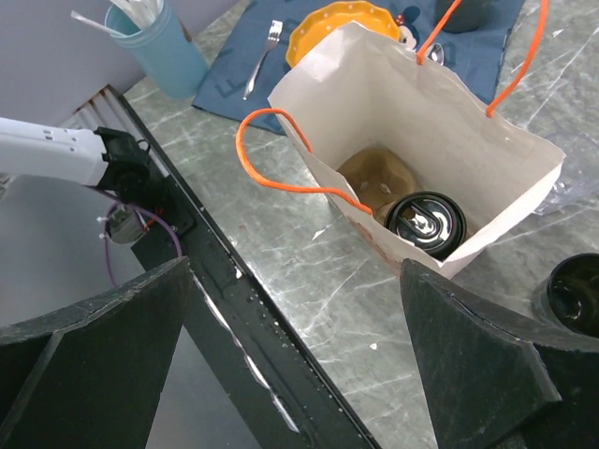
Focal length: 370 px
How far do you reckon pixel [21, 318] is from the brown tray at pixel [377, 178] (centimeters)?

65

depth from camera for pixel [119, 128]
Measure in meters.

0.72

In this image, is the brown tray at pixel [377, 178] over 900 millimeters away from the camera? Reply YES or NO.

NO

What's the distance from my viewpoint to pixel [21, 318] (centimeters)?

63

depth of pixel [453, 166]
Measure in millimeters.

407

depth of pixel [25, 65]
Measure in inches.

25

